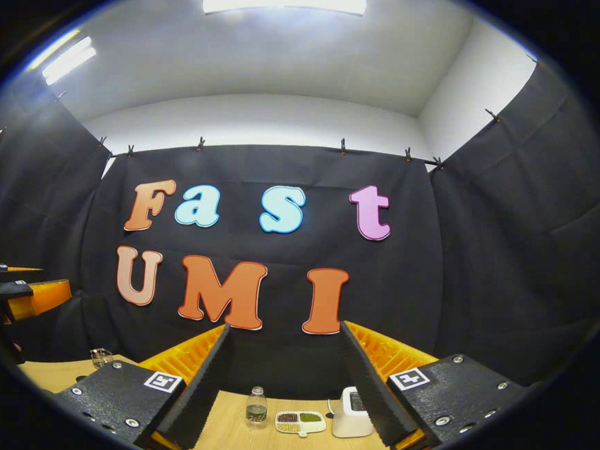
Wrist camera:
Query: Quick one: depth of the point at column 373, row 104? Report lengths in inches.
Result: 72.1
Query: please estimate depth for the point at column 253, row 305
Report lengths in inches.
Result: 27.1
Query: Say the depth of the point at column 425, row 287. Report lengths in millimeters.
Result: 678
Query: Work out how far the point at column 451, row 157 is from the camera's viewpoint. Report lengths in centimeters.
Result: 71.8
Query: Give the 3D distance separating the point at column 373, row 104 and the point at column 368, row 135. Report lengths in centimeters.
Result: 52.0
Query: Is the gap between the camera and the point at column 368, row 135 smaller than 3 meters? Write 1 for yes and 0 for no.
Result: 1
